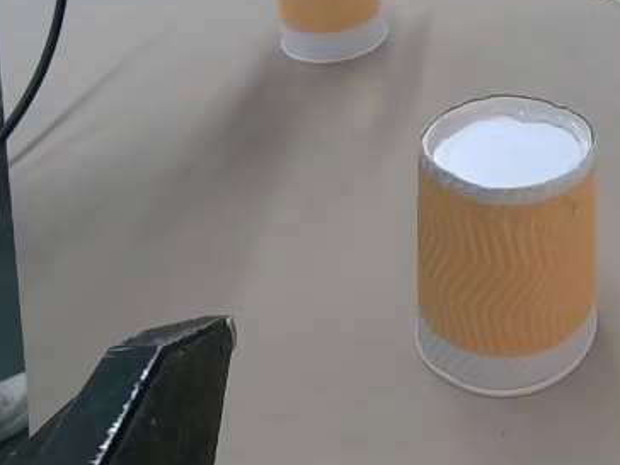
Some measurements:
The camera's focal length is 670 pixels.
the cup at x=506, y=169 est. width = 6.0 cm
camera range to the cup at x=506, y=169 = 20.9 cm
